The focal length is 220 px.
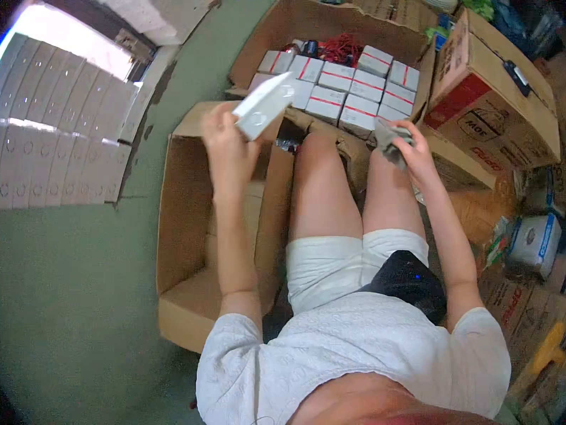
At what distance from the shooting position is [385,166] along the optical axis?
0.526m

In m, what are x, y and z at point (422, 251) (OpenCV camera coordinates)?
(0.336, 0.093, 0.442)

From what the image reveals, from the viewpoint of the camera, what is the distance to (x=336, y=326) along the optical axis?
23.8 cm

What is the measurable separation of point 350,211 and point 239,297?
32.5 cm

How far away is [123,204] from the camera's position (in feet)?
1.441

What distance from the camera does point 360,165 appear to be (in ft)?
2.074

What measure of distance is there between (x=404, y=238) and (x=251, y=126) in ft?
1.344

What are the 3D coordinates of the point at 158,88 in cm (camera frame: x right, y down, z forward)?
(-30.0, -29.5, 39.7)

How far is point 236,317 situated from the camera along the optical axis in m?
0.300

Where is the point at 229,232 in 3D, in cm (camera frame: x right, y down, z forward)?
(-8.6, 3.2, 34.0)

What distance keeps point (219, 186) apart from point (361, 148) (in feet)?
1.650

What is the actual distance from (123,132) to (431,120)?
846 mm

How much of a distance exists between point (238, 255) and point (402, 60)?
93.5cm

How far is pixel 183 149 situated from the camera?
1.768ft

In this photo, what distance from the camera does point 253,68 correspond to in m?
0.687

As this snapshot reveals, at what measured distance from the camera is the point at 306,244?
1.663 ft

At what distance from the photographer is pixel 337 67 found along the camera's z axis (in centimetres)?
68.3
